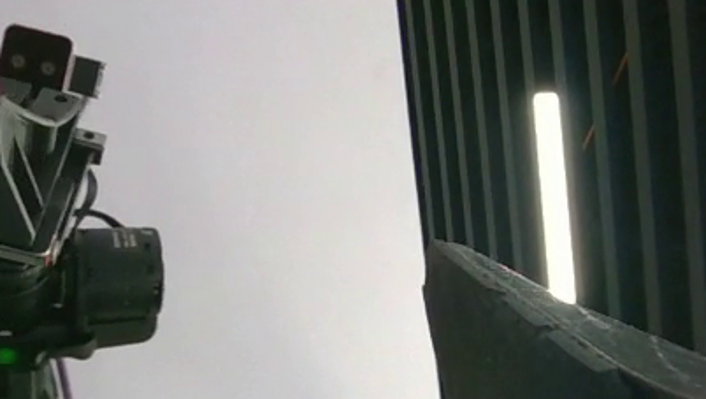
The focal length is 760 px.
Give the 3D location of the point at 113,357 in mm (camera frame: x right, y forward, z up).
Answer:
(-281, 866, -186)

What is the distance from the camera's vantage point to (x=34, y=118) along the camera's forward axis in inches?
13.25

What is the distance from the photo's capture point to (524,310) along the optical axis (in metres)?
0.107

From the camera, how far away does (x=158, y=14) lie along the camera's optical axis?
847 mm

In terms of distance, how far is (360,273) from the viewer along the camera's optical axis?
0.990 metres

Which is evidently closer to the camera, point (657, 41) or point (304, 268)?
point (304, 268)

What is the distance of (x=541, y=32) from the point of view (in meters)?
2.520

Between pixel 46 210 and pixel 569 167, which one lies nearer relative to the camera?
pixel 46 210

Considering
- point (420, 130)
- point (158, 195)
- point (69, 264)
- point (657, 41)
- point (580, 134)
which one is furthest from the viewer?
point (420, 130)

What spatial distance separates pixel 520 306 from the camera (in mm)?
108

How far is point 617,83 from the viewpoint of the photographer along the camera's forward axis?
7.515ft

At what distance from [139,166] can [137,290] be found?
44.1cm

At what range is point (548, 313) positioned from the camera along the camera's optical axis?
0.105 metres

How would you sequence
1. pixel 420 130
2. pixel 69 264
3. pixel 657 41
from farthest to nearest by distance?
pixel 420 130
pixel 657 41
pixel 69 264

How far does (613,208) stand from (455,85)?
0.836m

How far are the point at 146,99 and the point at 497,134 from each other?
81.69 inches

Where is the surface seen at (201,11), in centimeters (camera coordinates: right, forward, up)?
(-17.9, 86.7, 22.1)

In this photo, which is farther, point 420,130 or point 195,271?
point 420,130

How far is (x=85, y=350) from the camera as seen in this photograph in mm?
444

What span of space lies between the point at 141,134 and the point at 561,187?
190.0 cm

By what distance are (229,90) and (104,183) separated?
0.185 meters

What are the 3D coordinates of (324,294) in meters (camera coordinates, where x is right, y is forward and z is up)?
(-0.040, 0.970, -0.118)

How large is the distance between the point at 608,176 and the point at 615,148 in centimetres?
8.3
